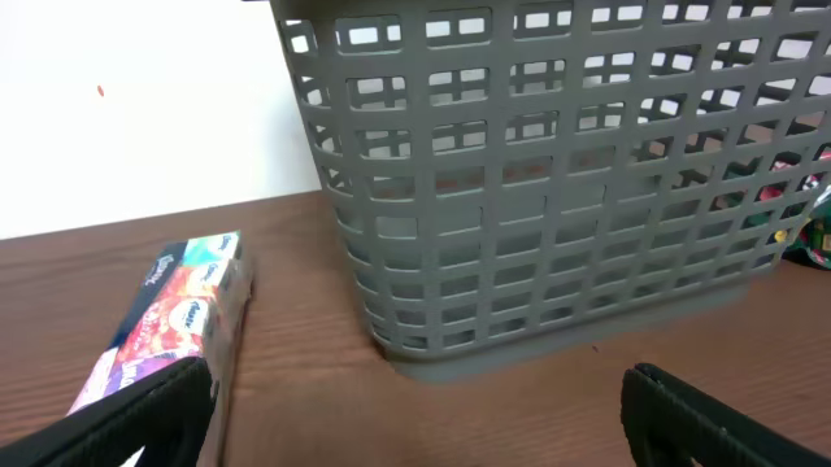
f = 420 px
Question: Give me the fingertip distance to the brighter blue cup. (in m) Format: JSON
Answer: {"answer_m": null}

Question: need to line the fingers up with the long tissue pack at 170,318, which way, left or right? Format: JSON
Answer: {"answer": "left"}

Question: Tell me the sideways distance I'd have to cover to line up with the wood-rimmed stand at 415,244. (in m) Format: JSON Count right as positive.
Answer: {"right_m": null}

